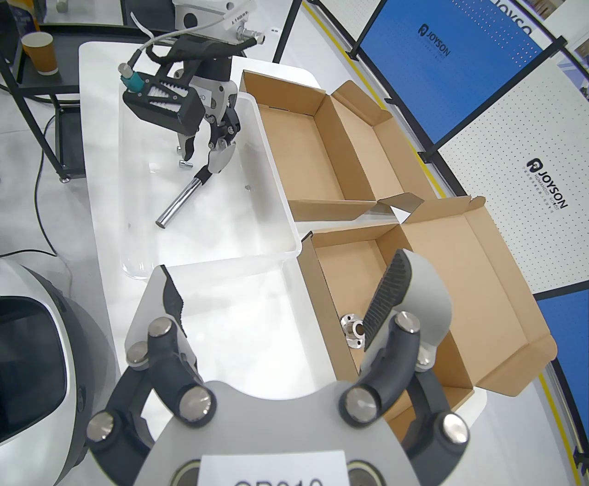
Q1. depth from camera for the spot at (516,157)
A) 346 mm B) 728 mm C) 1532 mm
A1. C

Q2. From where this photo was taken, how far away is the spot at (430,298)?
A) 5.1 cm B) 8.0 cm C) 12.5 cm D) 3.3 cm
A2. B

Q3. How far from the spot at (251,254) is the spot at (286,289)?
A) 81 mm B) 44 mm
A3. A

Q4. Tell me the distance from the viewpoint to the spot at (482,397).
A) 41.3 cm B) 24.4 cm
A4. A

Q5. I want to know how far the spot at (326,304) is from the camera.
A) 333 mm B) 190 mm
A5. A

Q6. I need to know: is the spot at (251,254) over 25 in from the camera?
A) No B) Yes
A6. A

